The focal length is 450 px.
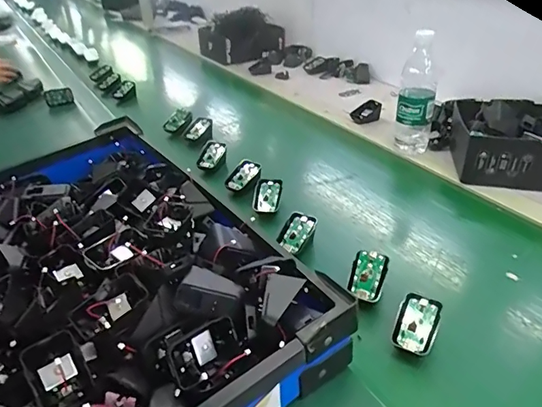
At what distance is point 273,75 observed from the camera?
1.350m

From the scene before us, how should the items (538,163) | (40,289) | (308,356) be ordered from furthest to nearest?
(538,163)
(40,289)
(308,356)

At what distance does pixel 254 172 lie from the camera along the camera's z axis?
796 mm

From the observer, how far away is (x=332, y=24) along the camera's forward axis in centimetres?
135.9

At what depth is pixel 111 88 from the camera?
51.26 inches

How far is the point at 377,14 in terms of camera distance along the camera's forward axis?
4.170 feet

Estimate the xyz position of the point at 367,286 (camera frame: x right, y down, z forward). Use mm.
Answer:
(119, 103, 553)

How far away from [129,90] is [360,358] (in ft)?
3.437

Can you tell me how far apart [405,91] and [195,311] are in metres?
0.599

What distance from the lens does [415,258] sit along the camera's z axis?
0.631 meters

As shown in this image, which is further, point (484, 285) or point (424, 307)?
point (484, 285)

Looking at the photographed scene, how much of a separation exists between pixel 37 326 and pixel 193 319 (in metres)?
0.164

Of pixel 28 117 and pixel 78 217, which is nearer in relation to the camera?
pixel 78 217

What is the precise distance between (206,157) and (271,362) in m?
0.535

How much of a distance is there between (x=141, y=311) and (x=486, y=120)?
684 mm

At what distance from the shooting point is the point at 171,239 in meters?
0.531

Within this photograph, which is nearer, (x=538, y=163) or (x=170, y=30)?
(x=538, y=163)

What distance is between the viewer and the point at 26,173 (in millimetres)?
763

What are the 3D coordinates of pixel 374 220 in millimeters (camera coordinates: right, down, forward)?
(164, 27, 709)

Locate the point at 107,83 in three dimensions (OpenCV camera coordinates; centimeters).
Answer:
(-48.0, -35.3, 131.5)

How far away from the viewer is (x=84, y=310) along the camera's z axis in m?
0.427

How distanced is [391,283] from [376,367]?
118 mm

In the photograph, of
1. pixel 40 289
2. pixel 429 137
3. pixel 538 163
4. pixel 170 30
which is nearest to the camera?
pixel 40 289
